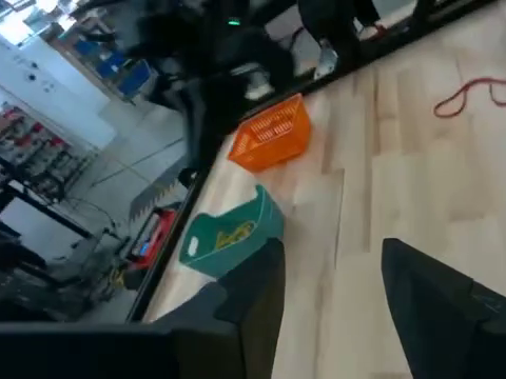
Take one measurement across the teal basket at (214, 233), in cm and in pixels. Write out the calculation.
Real size ≈ 16.3 cm
Edges: (182, 262), (275, 204)
Size in pixels = sqrt((275 - 182)^2 + (262 - 204)^2) = 110 px
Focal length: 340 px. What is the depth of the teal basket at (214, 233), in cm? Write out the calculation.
Distance from the camera = focal length * real size / size in pixels = 340 * 16.3 / 110 = 50.4 cm
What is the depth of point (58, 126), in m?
4.939
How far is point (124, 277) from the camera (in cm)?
172.7
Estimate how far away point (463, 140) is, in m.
0.409
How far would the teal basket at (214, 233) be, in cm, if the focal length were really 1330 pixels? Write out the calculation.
Distance from the camera = focal length * real size / size in pixels = 1330 * 16.3 / 110 = 197.1 cm
